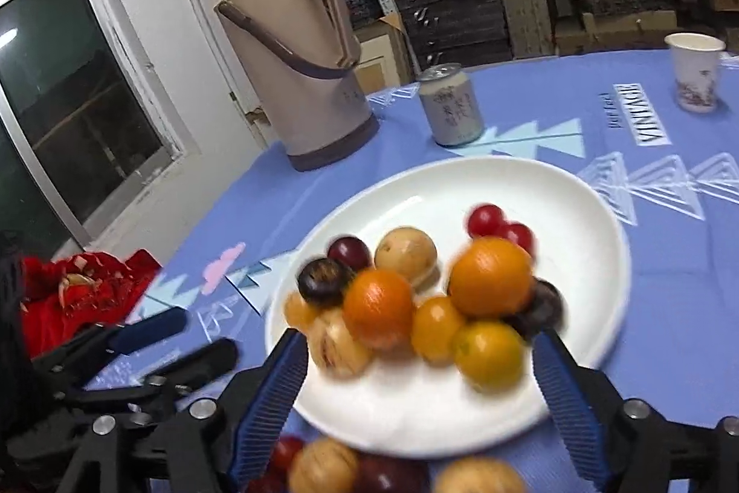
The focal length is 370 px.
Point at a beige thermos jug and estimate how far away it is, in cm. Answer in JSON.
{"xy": [285, 20], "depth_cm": 41.2}
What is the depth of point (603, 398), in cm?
7.7
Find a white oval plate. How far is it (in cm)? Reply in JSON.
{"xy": [409, 408], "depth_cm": 20.5}
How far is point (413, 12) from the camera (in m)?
1.261
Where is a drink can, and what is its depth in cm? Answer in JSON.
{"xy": [446, 94], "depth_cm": 39.7}
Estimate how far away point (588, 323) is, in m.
0.192
